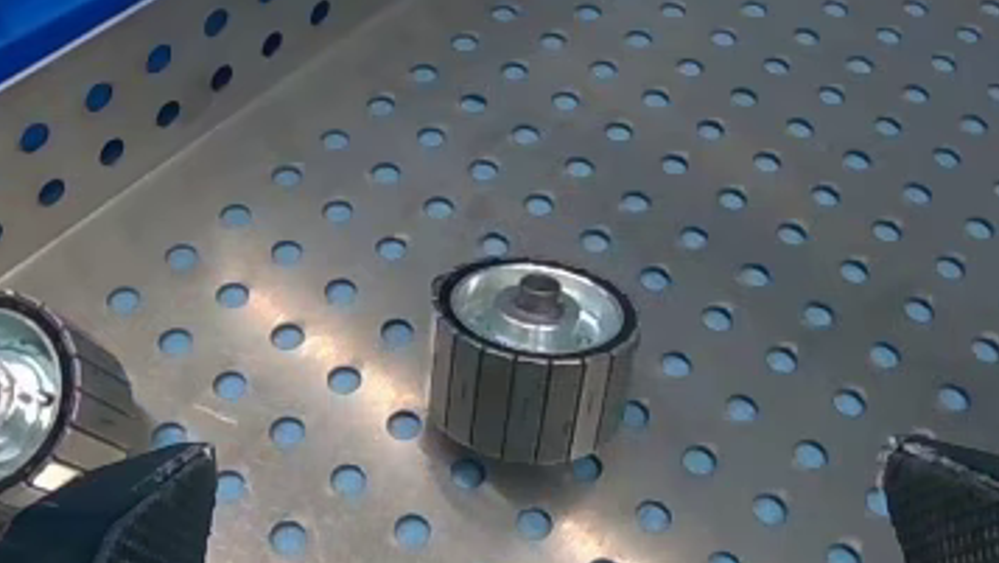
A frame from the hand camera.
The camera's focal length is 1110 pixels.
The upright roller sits 19.1 cm from the camera.
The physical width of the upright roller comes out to 3.4 cm.
